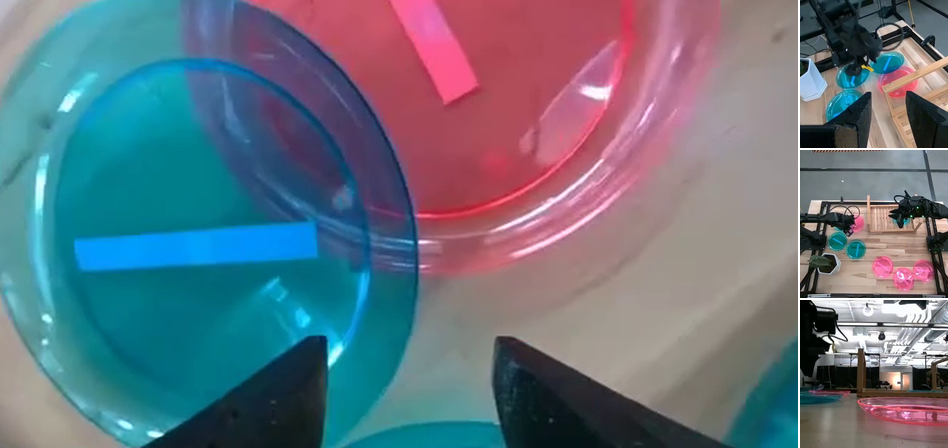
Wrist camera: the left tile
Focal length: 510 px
If the hand keeps moving straight where it points, how far until the fingertips are level with the pink plate at pixel column 495, row 111?
Answer: ~7.1cm
gripper to the teal plate at pixel column 178, row 267: go left or go right?
Answer: left
Based on this wrist cam shot, is the pink plate at pixel column 495, row 111 left of where the TCP is now? Answer yes or no.
Answer: no
What forward distance along the tool axis separates the fingertips from the teal plate at pixel column 178, row 267?
Answer: ~7.1cm
